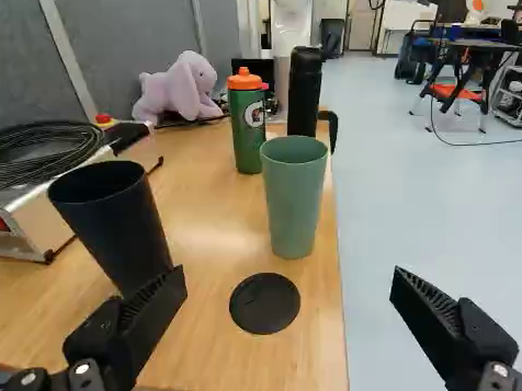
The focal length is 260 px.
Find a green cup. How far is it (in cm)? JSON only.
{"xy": [293, 199], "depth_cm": 33.1}
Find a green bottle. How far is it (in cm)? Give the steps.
Pixel: (247, 88)
Edges: (231, 120), (264, 120)
Apparent span = 264 - 231 = 33 px
True span ~ 6.9 cm
Depth = focal length * true span / apparent span = 260 * 6.9 / 33 = 54.4 cm
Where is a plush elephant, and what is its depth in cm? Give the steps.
Pixel: (178, 90)
Edges: (142, 89), (214, 83)
Apparent span = sqrt((214 - 142)**2 + (89 - 83)**2) = 72 px
True span ~ 22.2 cm
Depth = focal length * true span / apparent span = 260 * 22.2 / 72 = 80.2 cm
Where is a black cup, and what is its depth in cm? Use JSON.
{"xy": [105, 202], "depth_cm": 24.3}
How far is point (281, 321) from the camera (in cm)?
32.2
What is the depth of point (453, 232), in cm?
149.9
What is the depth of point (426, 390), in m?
0.83
